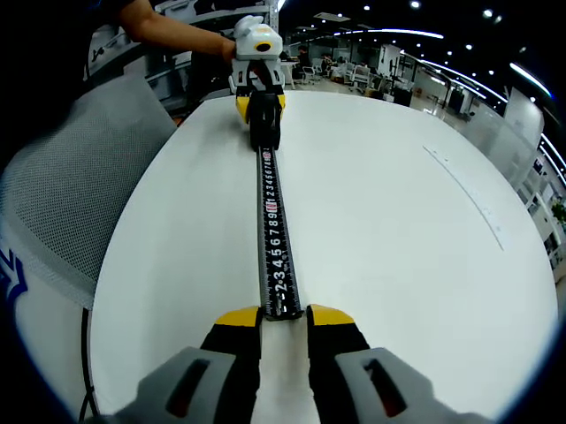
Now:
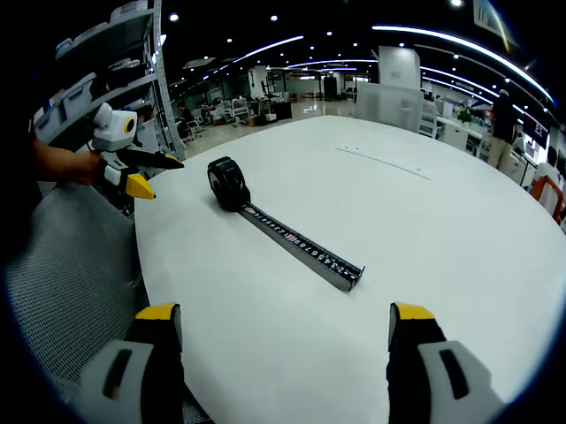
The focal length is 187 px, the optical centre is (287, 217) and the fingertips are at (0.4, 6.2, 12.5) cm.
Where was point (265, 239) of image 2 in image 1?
[252, 193]
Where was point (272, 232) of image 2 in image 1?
[261, 190]
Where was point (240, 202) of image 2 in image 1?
[265, 144]
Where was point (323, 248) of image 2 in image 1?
[288, 242]
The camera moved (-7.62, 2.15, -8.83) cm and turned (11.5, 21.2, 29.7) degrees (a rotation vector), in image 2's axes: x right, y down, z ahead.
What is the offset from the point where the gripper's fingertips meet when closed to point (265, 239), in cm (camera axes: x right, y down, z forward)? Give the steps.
In image 1: (252, 193)
Lens distortion: small
Corrected for the turn = (252, 193) rotated by (-11.5, -21.2, -29.7) degrees = (175, 272)
Parallax in x = 175 - 265 = -90 px
Pixels from centre = 175 - 287 = -112 px
Depth = (focal length * move right - pixels from centre * move ahead) / parallax = (187 * (-7.62) - (-112) * (-8.83)) / (-90) = (-1424.94 - 988.96) / (-90) = -2413.9 / (-90) = 26.8 cm
Right of the camera = (x - centre x) * depth / focal length = (265 - 287) * 26.8 / 187 = -3.2 cm
Down from the camera = (y - centre y) * depth / focal length = (239 - 217) * 26.8 / 187 = 3.2 cm
From the fingertips = (right, down, depth) - fingertips = (-3.2, 3.2, 26.8) - (0.4, 6.2, 12.5) = (-3.6, -3.0, 14.3) cm
Between the fingers? no
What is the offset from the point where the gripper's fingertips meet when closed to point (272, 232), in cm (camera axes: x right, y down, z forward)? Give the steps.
In image 1: (261, 190)
Lens distortion: small
Corrected for the turn = (261, 190) rotated by (-11.5, -21.2, -29.7) degrees = (184, 264)
Parallax in x = 184 - 272 = -88 px
Pixels from centre = 184 - 287 = -103 px
Depth = (focal length * move right - pixels from centre * move ahead) / parallax = (187 * (-7.62) - (-103) * (-8.83)) / (-88) = (-1424.94 - 909.49) / (-88) = -2334.43 / (-88) = 26.5 cm
Right of the camera = (x - centre x) * depth / focal length = (272 - 287) * 26.5 / 187 = -2.1 cm
Down from the camera = (y - centre y) * depth / focal length = (232 - 217) * 26.5 / 187 = 2.1 cm
From the fingertips = (right, down, depth) - fingertips = (-2.1, 2.1, 26.5) - (0.4, 6.2, 12.5) = (-2.5, -4.1, 14.0) cm
Between the fingers? no
